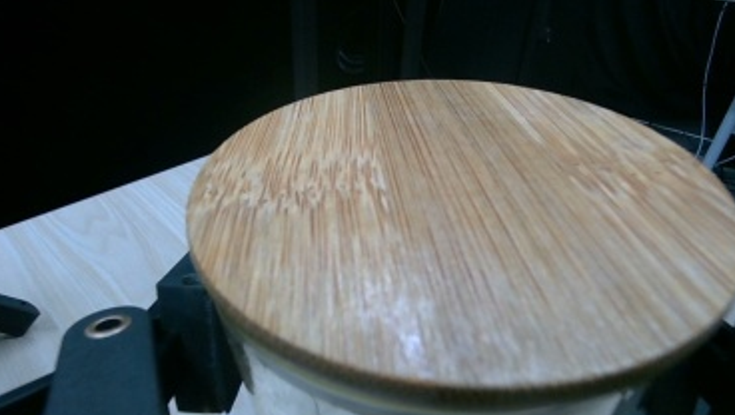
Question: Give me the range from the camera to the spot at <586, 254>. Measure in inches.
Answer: About 2.5 inches.

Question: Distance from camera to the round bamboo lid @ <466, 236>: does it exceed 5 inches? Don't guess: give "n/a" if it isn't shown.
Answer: No.

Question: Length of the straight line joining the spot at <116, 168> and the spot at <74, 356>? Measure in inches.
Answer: About 45.8 inches.

